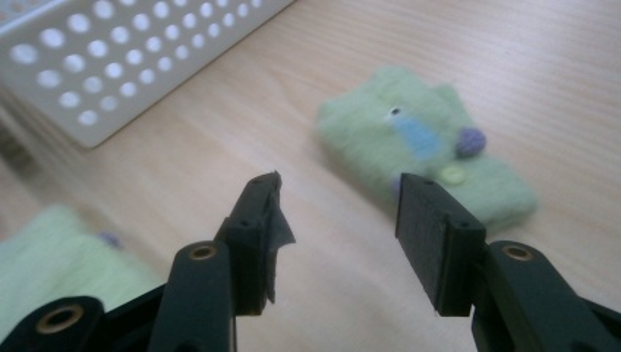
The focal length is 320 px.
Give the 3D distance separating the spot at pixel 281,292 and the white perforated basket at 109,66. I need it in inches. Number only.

6.5

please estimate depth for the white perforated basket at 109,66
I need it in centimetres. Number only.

18.9

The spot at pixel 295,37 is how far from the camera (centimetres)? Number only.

25.8

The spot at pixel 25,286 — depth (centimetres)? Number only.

15.3

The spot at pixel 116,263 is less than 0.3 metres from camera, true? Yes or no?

Yes.

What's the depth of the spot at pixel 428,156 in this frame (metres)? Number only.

0.160

